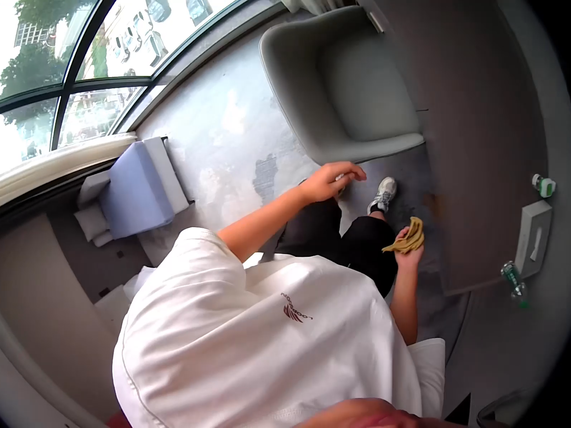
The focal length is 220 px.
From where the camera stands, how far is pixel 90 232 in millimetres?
1835

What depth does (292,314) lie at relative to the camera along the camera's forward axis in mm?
240

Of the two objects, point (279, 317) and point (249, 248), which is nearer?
point (279, 317)

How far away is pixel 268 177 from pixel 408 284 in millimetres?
1208

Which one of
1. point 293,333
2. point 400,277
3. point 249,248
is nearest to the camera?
point 293,333

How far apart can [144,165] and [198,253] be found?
157.5 cm

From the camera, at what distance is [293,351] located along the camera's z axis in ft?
0.603

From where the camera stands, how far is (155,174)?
150.5 cm

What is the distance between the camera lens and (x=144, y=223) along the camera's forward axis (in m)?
1.704

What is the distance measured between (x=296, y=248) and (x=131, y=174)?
1649mm

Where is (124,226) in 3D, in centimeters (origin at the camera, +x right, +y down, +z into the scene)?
(-167.8, 15.7, 186.5)

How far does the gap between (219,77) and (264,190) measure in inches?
36.70

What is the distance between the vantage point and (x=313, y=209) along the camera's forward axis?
0.698m

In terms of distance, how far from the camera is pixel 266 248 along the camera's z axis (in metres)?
0.577

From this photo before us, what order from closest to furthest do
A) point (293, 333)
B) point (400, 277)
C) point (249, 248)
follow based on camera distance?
1. point (293, 333)
2. point (249, 248)
3. point (400, 277)

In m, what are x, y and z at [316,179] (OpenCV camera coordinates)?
(0.065, -0.071, 0.451)

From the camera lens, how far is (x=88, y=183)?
1401 millimetres

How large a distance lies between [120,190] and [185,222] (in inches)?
29.19

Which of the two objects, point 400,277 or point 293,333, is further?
point 400,277

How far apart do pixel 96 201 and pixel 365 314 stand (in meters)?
2.775

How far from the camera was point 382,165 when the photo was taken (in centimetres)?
121.3

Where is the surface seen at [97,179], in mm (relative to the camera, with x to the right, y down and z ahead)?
(-1690, -299, 1433)
